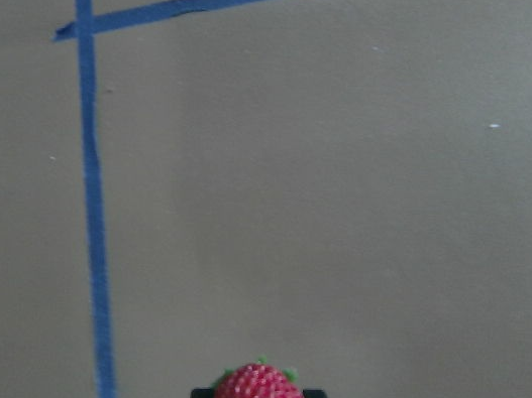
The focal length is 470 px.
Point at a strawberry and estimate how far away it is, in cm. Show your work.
Pixel: (256, 385)
Edge pixels: (216, 383), (292, 383)
Apparent size = 292 − 216 = 76 px
Actual size ≈ 2.3 cm
Depth = focal length × actual size / apparent size = 470 × 2.3 / 76 = 14.2 cm
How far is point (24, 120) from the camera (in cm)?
25.2
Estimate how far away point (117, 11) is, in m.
0.247
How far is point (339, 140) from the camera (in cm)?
21.3
